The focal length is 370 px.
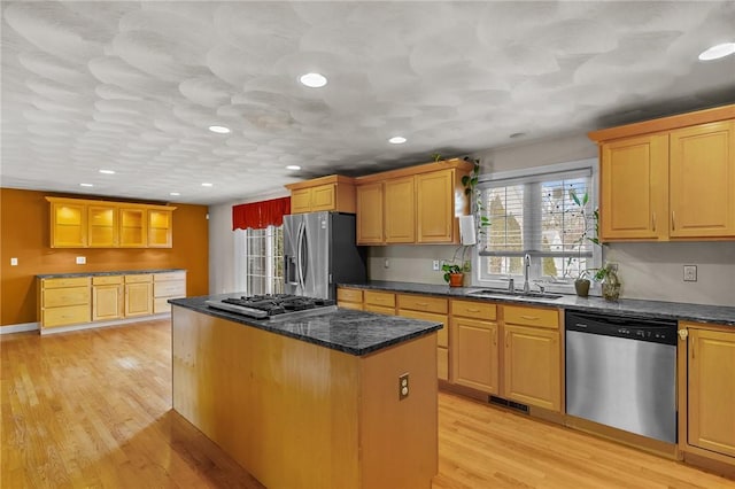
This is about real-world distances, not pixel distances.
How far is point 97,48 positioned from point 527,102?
8.55ft

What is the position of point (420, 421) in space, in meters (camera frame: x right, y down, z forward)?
(0.28, 0.93, 1.95)

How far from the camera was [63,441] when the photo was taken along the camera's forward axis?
8.68ft

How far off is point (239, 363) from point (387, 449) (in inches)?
43.7

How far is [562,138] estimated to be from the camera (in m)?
3.40

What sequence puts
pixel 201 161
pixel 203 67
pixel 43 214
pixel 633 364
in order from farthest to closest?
pixel 43 214, pixel 201 161, pixel 633 364, pixel 203 67

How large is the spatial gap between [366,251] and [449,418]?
8.07 feet

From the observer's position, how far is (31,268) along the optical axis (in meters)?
6.20

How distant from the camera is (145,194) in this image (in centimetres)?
665

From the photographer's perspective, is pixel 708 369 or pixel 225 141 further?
pixel 225 141

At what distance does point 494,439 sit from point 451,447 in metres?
0.35

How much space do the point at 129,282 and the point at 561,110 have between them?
7.04 metres

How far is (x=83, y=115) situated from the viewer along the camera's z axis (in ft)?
9.18

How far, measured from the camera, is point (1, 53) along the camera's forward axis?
191 cm

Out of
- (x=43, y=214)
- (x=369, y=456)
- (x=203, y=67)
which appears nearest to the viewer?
(x=369, y=456)

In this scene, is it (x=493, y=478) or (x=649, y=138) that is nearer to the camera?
(x=493, y=478)

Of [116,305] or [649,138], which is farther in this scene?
[116,305]

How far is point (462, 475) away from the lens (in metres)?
2.23

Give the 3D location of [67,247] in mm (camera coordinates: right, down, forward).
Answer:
(-5123, 49, 6367)

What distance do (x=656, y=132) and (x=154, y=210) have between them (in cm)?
764

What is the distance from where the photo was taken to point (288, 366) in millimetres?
1979

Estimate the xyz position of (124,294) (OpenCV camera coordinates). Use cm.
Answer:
(-428, 88, 657)

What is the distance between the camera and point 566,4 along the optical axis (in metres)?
1.58
